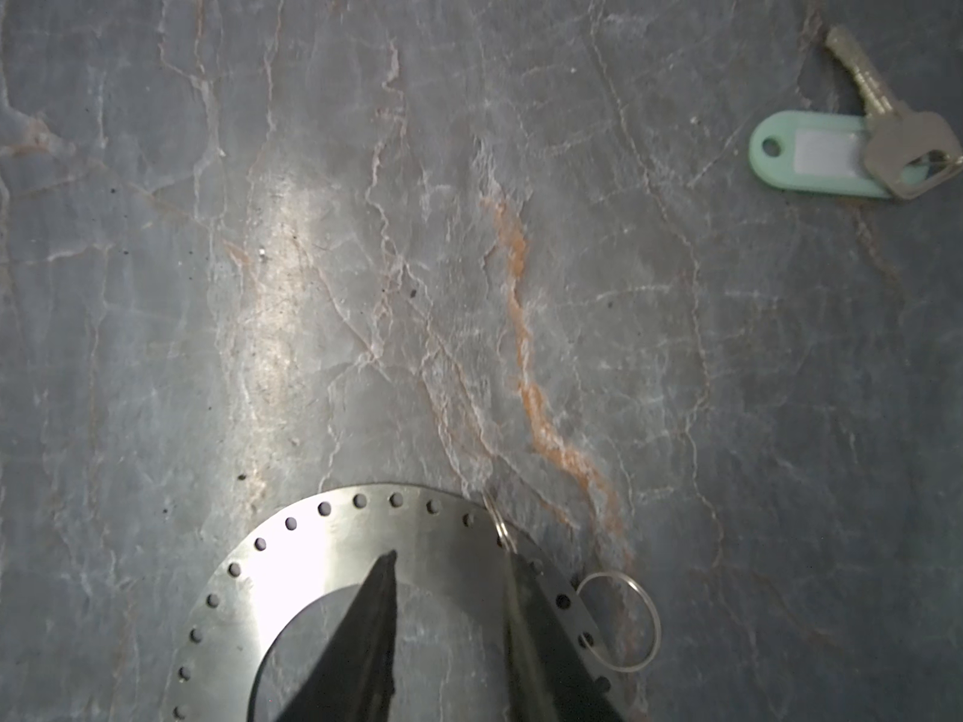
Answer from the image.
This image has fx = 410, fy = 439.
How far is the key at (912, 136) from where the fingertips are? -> approximately 17.4 cm
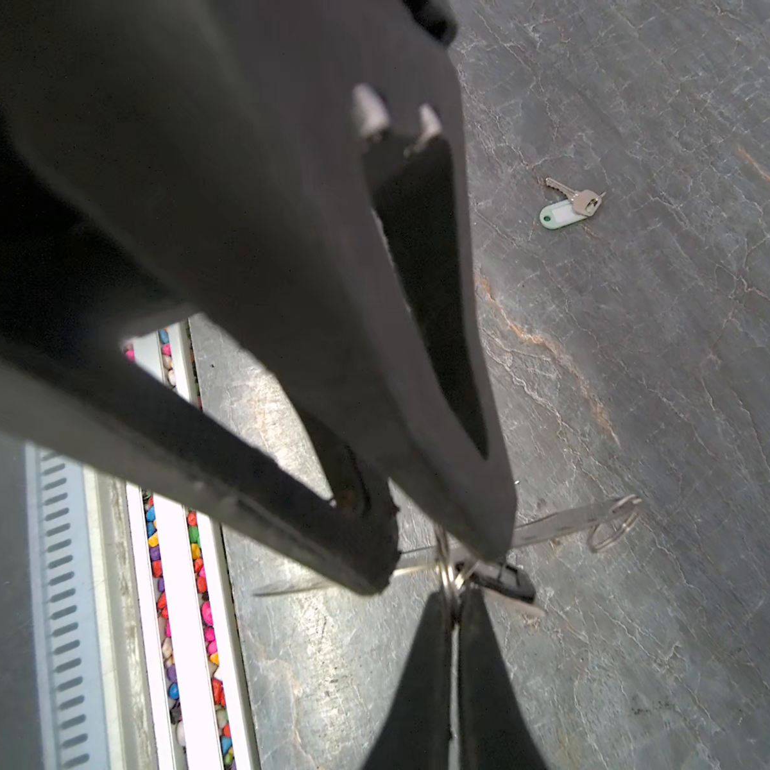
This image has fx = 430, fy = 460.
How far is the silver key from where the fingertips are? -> approximately 36.7 cm
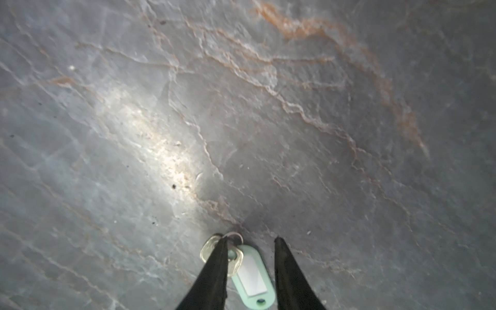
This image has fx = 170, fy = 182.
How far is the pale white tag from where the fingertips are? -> approximately 3.0 cm
